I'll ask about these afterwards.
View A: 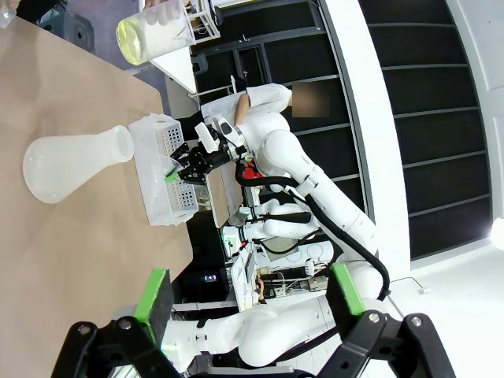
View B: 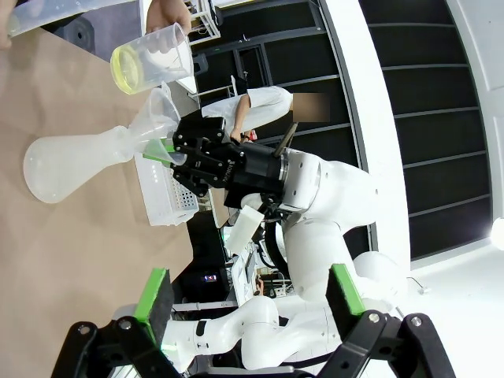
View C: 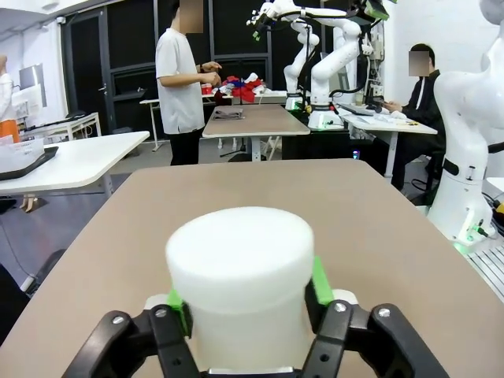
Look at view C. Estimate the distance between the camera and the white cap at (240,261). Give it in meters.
0.10 meters.
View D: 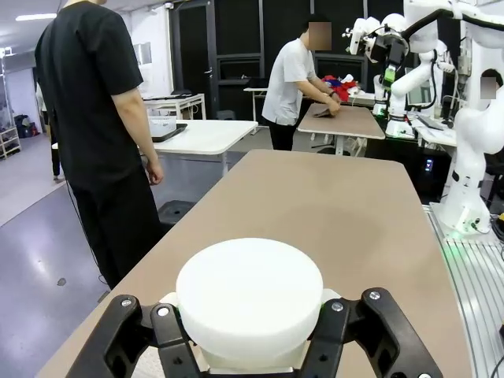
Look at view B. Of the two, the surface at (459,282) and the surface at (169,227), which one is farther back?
The surface at (459,282).
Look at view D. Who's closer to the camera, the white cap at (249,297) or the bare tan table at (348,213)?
The white cap.
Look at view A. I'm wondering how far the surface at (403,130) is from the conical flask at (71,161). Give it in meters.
4.73 meters.
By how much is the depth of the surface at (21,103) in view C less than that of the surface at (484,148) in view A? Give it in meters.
1.30 meters.
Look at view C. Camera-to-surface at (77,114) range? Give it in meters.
3.86 meters.
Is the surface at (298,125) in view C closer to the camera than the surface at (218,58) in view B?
Yes.
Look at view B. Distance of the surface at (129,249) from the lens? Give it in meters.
0.57 meters.
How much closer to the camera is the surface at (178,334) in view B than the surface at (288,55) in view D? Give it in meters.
1.12 meters.
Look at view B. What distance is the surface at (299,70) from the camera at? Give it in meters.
4.55 meters.
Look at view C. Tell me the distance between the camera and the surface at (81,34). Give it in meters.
3.80 meters.
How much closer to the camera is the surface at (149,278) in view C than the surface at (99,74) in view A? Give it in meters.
0.22 meters.
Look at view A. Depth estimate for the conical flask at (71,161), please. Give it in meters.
0.34 meters.
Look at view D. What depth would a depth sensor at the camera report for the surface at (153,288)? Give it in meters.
0.45 meters.
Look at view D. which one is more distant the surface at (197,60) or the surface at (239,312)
The surface at (197,60).
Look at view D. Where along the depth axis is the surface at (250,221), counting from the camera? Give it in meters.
0.64 meters.
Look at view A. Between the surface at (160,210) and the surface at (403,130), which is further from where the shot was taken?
The surface at (403,130).
